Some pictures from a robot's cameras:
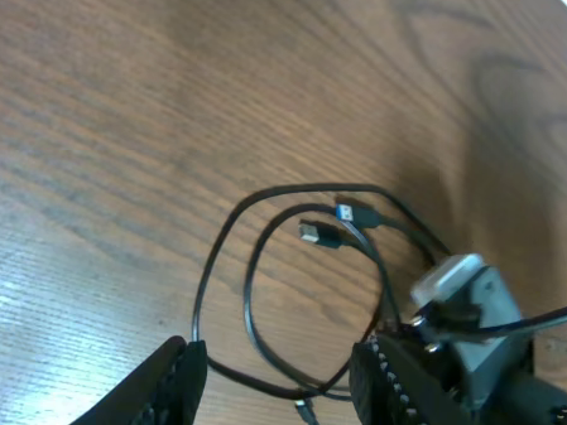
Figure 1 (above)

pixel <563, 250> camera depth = 45 cm
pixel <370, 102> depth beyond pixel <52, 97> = 9 cm
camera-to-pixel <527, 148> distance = 40 cm
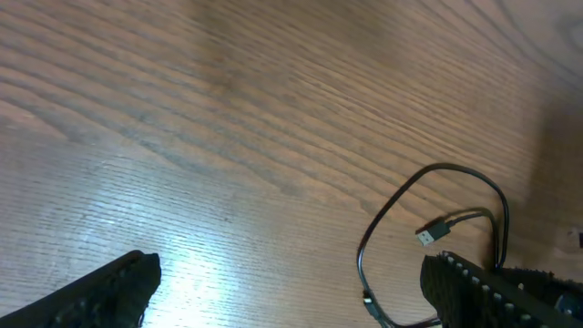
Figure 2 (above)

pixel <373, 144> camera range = 27 cm
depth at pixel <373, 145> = 27 cm
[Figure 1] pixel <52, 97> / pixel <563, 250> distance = 50 cm
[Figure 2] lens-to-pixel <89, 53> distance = 20 cm
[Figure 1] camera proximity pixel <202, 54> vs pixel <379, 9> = pixel <202, 54>
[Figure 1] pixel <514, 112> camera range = 38 cm
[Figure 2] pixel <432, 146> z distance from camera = 29 cm
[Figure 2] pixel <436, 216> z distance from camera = 31 cm
